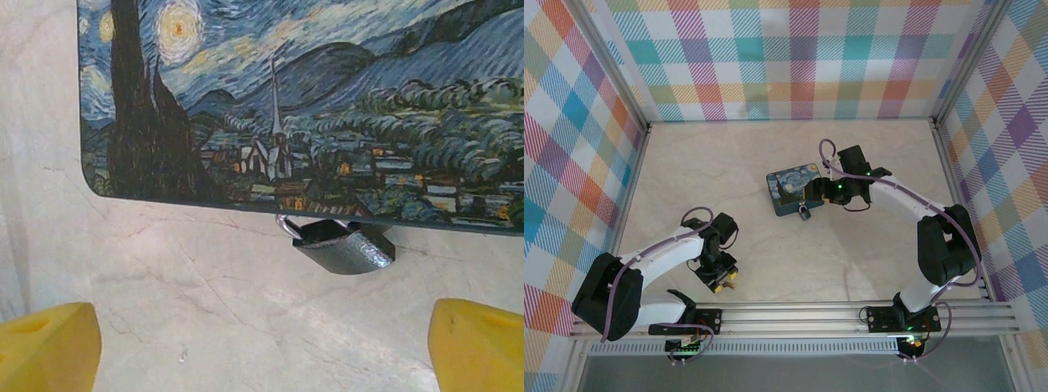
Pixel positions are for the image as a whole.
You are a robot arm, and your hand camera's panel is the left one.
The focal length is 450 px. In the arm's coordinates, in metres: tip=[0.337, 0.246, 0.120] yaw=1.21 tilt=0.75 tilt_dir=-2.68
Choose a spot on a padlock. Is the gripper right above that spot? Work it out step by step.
Padlock: at (351, 248)
Going straight down, the gripper lands at: (411, 245)
Error right in the image ≈ -0.016 m
Error up in the image ≈ 0.000 m
Image right, in the arm's axes = (cos(yaw), sin(yaw)) = (cos(1.21), sin(1.21)) = (0.353, 0.936)
Image up, in the arm's axes = (-sin(yaw), cos(yaw)) = (-0.936, 0.353)
Move = error right × image right + error up × image up = -0.016 × (0.353, 0.936) + 0.000 × (-0.936, 0.353) = (-0.006, -0.015) m
Goal = tip + move = (0.337, 0.246) + (-0.006, -0.015) = (0.331, 0.231) m
Distance to move = √((-0.006)² + (-0.015)²) = 0.016 m
Lined up (within 0.02 m)? 0.016 < 0.02, so yes
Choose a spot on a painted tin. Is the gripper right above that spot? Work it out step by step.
Painted tin: at (329, 42)
Going straight down, the gripper lands at: (411, 245)
Error right in the image ≈ 0.002 m
Error up in the image ≈ 0.066 m
Image right, in the arm's axes = (cos(yaw), sin(yaw)) = (cos(1.21), sin(1.21)) = (0.353, 0.936)
Image up, in the arm's axes = (-sin(yaw), cos(yaw)) = (-0.936, 0.353)
Move = error right × image right + error up × image up = 0.002 × (0.353, 0.936) + 0.066 × (-0.936, 0.353) = (-0.061, 0.025) m
Goal = tip + move = (0.337, 0.246) + (-0.061, 0.025) = (0.276, 0.271) m
Distance to move = √((-0.061)² + 0.025²) = 0.066 m
Lined up (within 0.02 m)? 0.066 ≥ 0.02, so no
